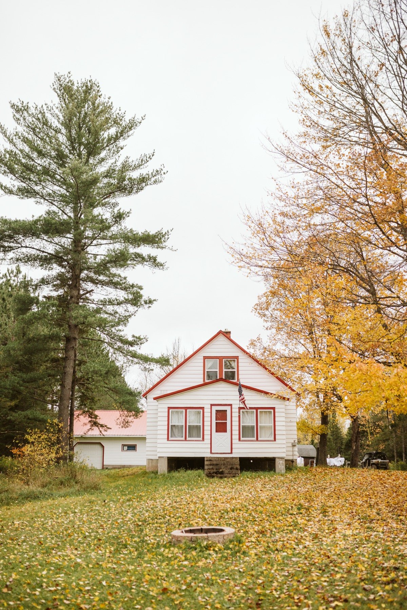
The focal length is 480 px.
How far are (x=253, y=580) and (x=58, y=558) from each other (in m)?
3.38

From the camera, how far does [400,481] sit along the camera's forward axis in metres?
17.5

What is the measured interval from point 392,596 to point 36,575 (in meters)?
4.96

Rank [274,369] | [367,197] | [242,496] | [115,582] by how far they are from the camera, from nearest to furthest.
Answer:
[115,582]
[367,197]
[242,496]
[274,369]

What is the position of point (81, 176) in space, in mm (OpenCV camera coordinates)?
(-4745, -5030, 18734)

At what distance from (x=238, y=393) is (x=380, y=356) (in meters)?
11.1

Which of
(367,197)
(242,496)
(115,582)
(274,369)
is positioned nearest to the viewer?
(115,582)

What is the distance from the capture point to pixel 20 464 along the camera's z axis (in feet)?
59.9

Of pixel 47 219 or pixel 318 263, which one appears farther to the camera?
pixel 47 219

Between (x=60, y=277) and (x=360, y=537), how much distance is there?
55.7 ft

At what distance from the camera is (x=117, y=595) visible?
654 cm

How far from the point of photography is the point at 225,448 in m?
21.8

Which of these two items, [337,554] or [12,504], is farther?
[12,504]

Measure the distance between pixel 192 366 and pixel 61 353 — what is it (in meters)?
6.60

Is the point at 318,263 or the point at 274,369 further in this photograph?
the point at 274,369

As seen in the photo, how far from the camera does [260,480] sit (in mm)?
18234

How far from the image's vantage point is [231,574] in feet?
24.0

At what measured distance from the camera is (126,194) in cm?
2203

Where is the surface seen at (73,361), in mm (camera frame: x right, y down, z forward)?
(-5620, 2441, 20688)

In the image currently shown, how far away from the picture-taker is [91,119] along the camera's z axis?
20.8m

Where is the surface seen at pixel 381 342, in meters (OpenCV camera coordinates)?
(3.71, 0.78, 10.01)

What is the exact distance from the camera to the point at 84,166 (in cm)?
1881

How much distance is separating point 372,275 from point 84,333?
58.6 feet
